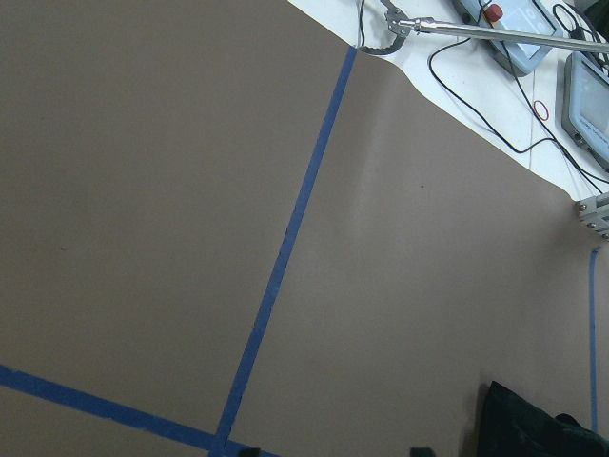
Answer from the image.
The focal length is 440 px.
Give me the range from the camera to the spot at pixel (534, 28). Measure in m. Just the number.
0.843

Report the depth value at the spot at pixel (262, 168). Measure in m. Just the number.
0.375

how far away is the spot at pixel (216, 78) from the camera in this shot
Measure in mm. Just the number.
380

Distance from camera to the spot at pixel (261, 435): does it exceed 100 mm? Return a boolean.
true

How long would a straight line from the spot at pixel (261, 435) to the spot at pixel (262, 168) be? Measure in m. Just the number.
0.207

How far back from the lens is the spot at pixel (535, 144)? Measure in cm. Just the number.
77.9

